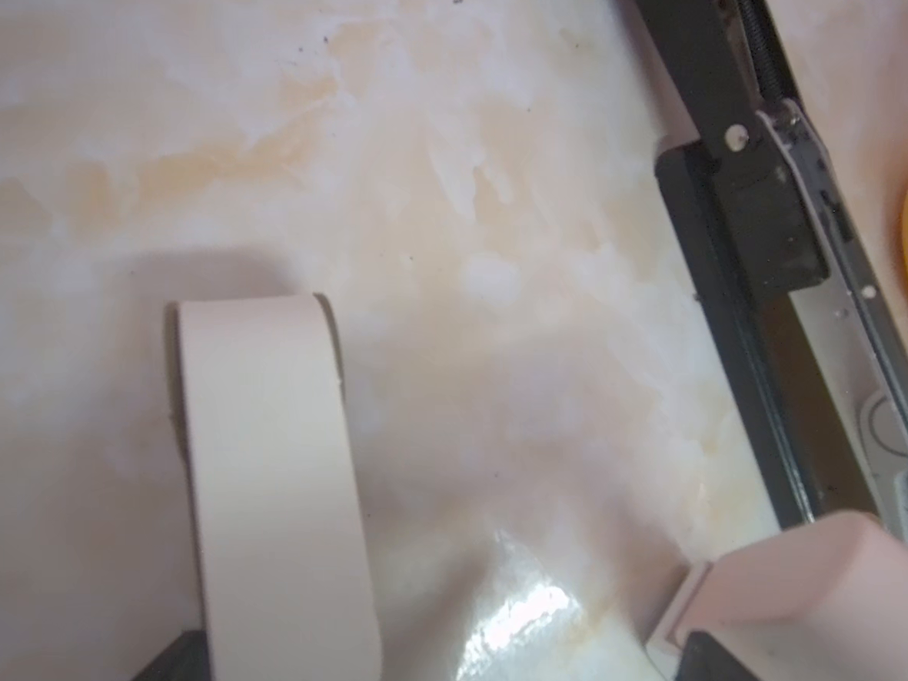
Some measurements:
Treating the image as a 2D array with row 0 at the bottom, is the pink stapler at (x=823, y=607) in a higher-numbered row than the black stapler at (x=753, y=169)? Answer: No.
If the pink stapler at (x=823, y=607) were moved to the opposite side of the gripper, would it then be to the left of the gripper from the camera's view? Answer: Yes.
